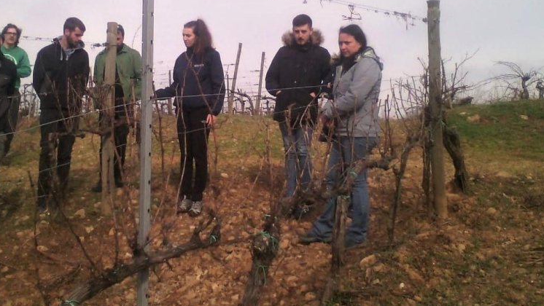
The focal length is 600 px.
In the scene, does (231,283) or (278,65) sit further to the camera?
(278,65)

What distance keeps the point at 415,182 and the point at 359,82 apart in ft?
7.39

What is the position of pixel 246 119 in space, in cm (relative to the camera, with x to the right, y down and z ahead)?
(-40, -51, 919)

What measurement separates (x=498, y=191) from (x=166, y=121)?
3218mm

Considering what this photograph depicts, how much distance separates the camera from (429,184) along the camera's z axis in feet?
17.0

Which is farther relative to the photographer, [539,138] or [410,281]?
[539,138]

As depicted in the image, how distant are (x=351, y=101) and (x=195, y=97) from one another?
1.32 meters

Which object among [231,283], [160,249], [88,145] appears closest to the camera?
[160,249]

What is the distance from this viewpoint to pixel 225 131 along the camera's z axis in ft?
26.4

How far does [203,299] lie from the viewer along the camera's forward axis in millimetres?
3837

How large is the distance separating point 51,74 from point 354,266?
2.88 m

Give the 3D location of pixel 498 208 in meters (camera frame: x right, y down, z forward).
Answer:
(2.00, 0.49, 5.41)

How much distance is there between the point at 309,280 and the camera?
4.08 m

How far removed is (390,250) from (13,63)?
322 centimetres

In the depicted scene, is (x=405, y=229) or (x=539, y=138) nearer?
(x=405, y=229)

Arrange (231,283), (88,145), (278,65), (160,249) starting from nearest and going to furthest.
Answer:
1. (160,249)
2. (231,283)
3. (278,65)
4. (88,145)

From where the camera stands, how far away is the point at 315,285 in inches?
158

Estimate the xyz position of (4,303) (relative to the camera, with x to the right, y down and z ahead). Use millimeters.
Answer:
(-1741, 981, 3754)

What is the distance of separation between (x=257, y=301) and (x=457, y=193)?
328 centimetres

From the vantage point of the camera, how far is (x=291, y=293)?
3.94m

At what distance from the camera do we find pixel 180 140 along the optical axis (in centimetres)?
491

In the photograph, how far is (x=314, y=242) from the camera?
15.1 feet

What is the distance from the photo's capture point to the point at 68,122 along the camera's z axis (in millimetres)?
4369
